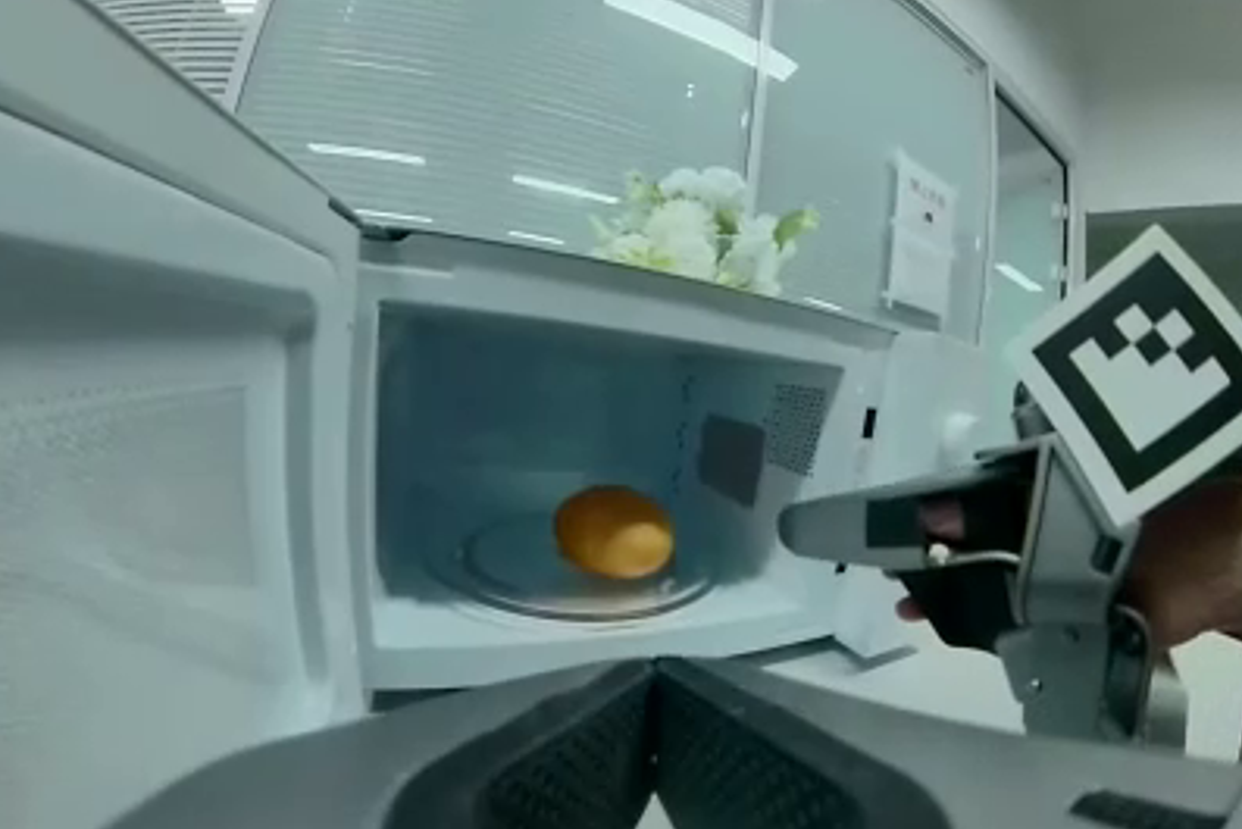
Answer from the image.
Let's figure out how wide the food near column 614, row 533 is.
8 centimetres wide.
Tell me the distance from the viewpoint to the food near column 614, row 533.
Its depth is about 31 centimetres.
